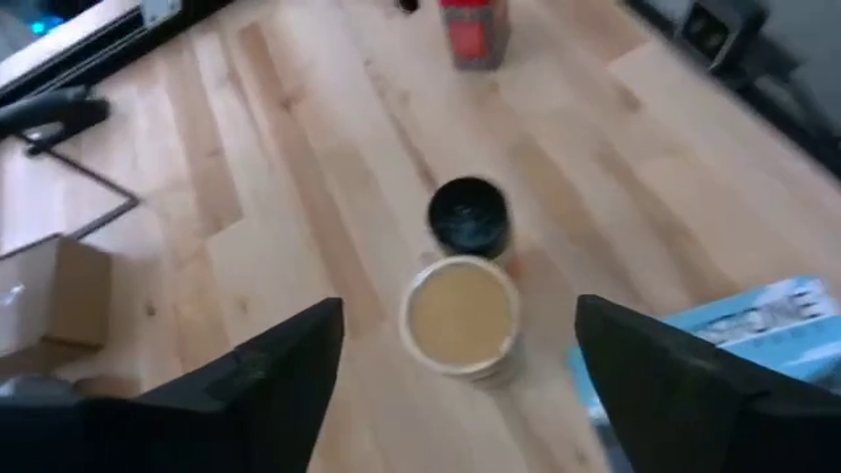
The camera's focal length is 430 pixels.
- Compare the tan cylinder with the cardboard cube: which one is closer to the camera?
- the tan cylinder
- Please determine how far apart the cardboard cube at column 47, row 296 and the tan cylinder at column 459, row 315 are.
- 37.3 cm
- What gripper opening do I need for the tan cylinder?
- 5.7 cm
